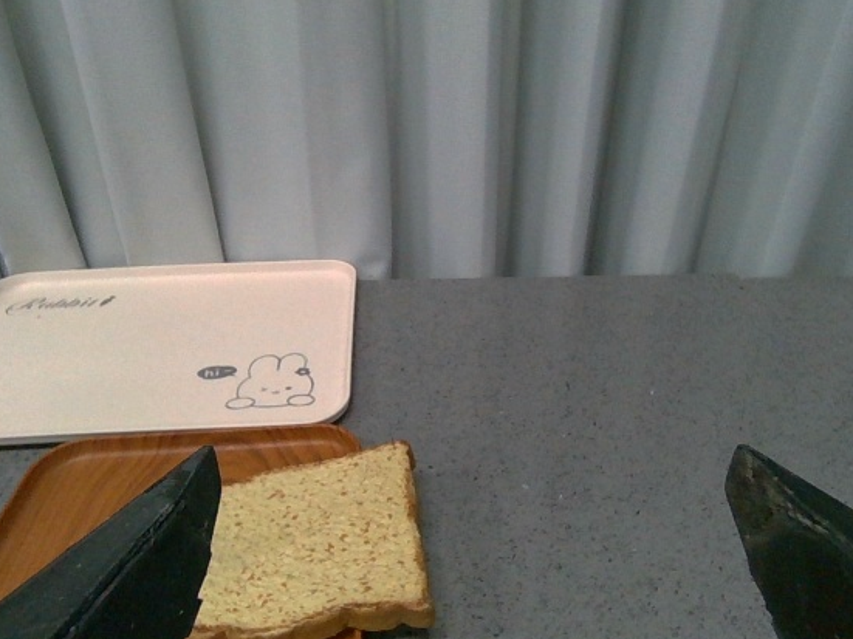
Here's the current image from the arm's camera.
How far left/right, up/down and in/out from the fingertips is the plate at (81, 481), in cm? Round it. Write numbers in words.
twenty-three centimetres left, then twenty-three centimetres down, then twenty-three centimetres forward
